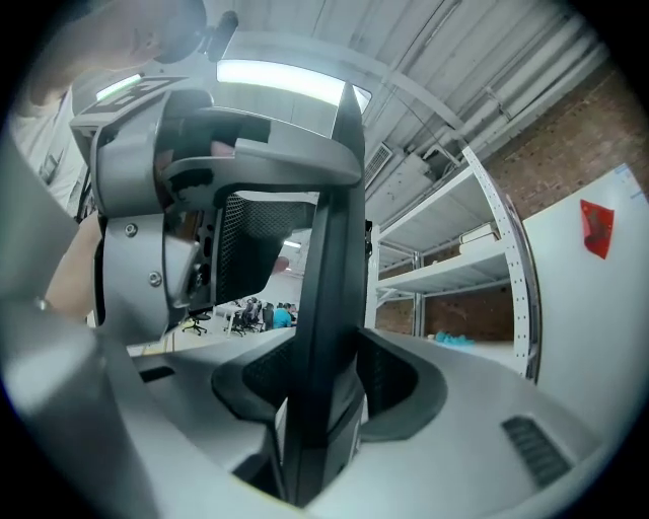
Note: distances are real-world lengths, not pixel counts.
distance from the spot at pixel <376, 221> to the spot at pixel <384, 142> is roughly 1.16m
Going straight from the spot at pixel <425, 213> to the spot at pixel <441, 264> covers 0.42m.
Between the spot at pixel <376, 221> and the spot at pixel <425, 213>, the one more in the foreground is the spot at pixel <425, 213>.
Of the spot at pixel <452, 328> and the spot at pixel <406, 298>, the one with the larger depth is the spot at pixel <406, 298>.
